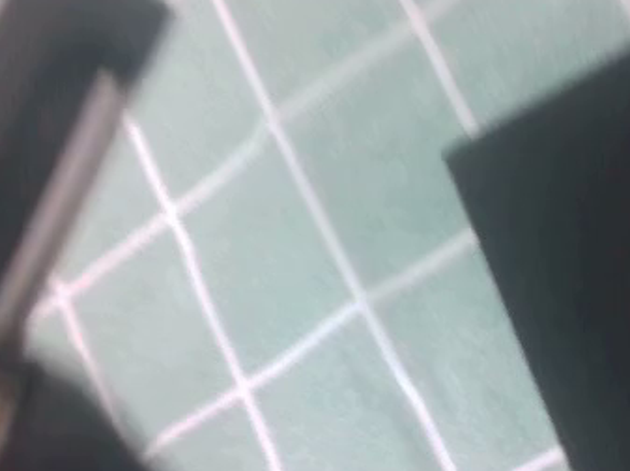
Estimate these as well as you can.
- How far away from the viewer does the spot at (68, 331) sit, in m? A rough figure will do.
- Approx. 0.35 m.
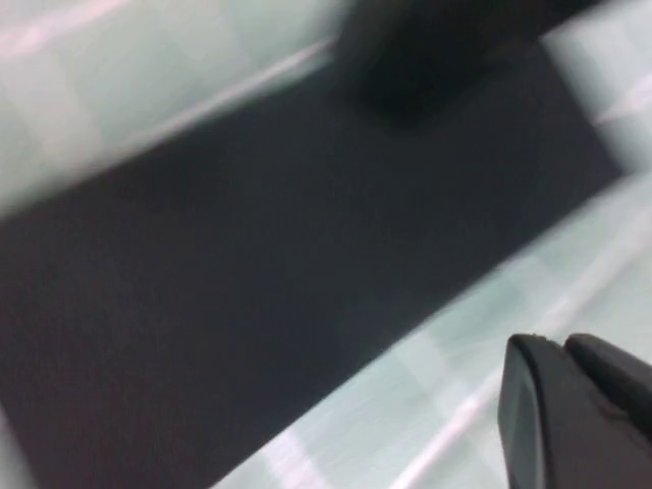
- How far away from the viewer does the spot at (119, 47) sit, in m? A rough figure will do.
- Approx. 0.19 m.
